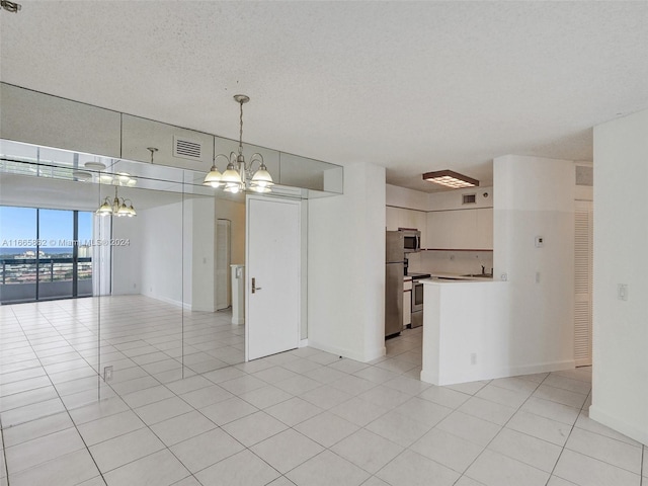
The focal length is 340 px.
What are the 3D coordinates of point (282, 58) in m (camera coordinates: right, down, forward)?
(-0.25, -1.14, 2.07)

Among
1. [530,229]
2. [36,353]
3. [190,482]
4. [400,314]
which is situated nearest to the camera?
[190,482]

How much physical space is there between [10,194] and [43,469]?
249 cm

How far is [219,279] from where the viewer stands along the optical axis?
5020mm

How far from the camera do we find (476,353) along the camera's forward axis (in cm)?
402

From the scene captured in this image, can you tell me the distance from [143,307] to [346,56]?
11.9ft

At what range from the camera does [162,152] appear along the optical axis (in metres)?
3.25

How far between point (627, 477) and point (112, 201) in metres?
4.97

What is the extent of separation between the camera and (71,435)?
2.75 meters

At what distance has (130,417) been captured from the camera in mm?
3047

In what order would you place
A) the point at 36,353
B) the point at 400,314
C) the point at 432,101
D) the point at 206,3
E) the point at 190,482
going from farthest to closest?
the point at 400,314, the point at 36,353, the point at 432,101, the point at 190,482, the point at 206,3

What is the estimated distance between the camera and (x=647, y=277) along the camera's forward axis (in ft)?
9.03

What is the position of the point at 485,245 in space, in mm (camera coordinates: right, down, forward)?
(3076, 48, 6387)

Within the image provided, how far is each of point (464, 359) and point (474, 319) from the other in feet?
1.62

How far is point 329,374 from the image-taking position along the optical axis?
13.7 ft

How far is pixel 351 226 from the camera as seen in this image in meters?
4.77

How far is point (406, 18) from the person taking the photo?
66.8 inches

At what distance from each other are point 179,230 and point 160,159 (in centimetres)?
128

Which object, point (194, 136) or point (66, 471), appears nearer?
point (66, 471)

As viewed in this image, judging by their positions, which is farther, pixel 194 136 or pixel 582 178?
pixel 582 178

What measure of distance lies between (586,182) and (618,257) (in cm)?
202

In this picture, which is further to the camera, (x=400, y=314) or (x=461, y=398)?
(x=400, y=314)

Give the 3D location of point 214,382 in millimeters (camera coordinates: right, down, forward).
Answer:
(-1269, 1608, 3873)
